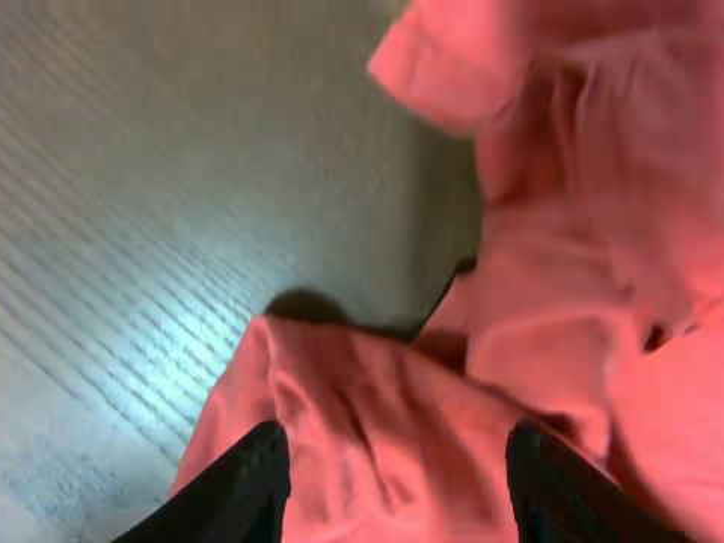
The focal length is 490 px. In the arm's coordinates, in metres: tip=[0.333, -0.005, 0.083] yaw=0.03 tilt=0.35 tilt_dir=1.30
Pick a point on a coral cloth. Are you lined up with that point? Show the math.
Coral cloth: pixel (682, 205)
Spot straight below the gripper: (372, 340)
Offset right in the picture ~ 0.099 m
Offset up in the picture ~ 0.048 m
Picture right, in the arm's axes = (cos(yaw), sin(yaw)) = (cos(0.03), sin(0.03)) = (1.000, 0.030)
Picture up, in the arm's axes = (-sin(yaw), cos(yaw)) = (-0.030, 1.000)
Move = offset right * picture right + offset up * picture up = 0.099 * (1.000, 0.030) + 0.048 * (-0.030, 1.000) = (0.098, 0.051) m
Target = tip + move = (0.333, -0.005) + (0.098, 0.051) = (0.431, 0.046) m
Distance to move = sqrt(0.098**2 + 0.051**2) = 0.110 m
Lined up (within 0.02 m)? 0.110 >= 0.02, so no
